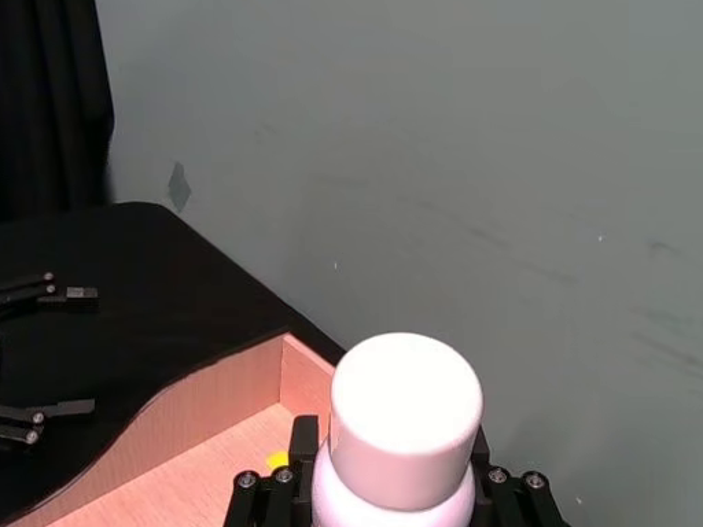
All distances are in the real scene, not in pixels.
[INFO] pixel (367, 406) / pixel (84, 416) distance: 237 millimetres
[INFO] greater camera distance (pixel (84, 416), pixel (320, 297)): Pixel (320, 297)
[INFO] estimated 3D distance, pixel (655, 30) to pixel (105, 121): 835 millimetres
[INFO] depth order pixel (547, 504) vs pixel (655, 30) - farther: Pixel (655, 30)
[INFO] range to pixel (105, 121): 890 millimetres
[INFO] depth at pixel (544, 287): 378 millimetres
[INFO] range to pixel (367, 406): 115 millimetres
